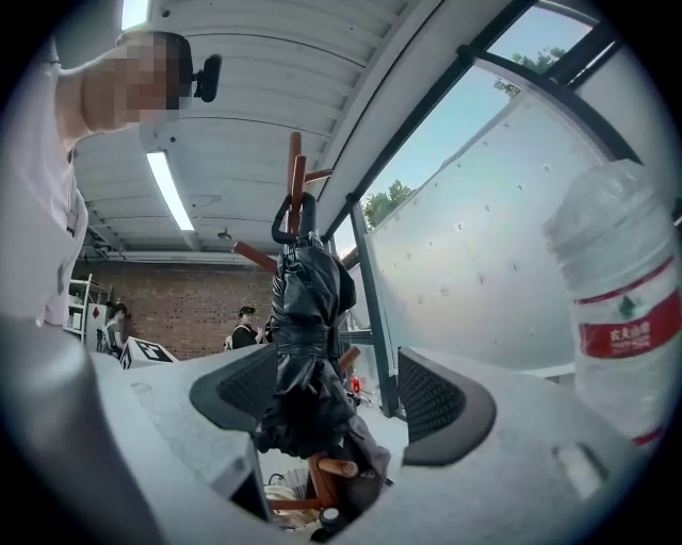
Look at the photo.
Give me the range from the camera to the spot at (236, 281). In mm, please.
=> The spot at (236, 281) sits about 2775 millimetres away.
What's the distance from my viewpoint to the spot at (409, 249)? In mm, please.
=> 1098 millimetres, roughly.
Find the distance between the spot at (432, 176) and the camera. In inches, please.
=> It's 35.3 inches away.
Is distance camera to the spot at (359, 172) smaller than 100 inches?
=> yep
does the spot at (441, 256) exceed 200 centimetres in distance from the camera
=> nope
